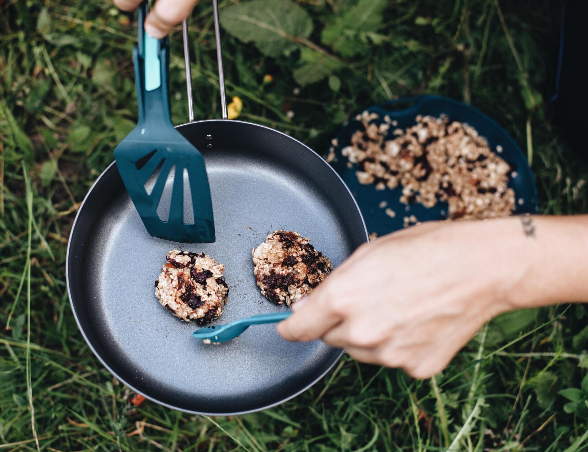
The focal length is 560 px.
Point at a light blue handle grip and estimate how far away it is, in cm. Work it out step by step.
Pixel: (152, 64)
Endpoints: (150, 36), (153, 89)
Size in pixels = sqrt((153 - 150)^2 + (89 - 36)^2) = 53 px
Physical size: about 3.2 cm
Depth = focal length * physical size / size in pixels = 560 * 3.2 / 53 = 33.8 cm
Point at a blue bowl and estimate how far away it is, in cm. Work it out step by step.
Pixel: (408, 120)
Endpoints: (338, 171), (522, 152)
Size in pixels = sqrt((522 - 338)^2 + (171 - 152)^2) = 185 px
Physical size: about 17.1 cm
Depth = focal length * physical size / size in pixels = 560 * 17.1 / 185 = 51.8 cm
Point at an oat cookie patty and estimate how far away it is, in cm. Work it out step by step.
Pixel: (288, 267)
Endpoints: (253, 262), (330, 271)
Size in pixels = sqrt((330 - 253)^2 + (271 - 262)^2) = 78 px
Physical size: about 5.5 cm
Depth = focal length * physical size / size in pixels = 560 * 5.5 / 78 = 39.5 cm
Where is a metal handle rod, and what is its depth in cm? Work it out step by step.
Pixel: (187, 73)
Endpoints: (184, 19), (191, 121)
Size in pixels = sqrt((191 - 184)^2 + (121 - 19)^2) = 102 px
Physical size: about 7.2 cm
Depth = focal length * physical size / size in pixels = 560 * 7.2 / 102 = 39.5 cm
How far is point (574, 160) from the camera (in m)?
0.55
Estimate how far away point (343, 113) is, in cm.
52.4
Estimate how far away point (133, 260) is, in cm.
41.1
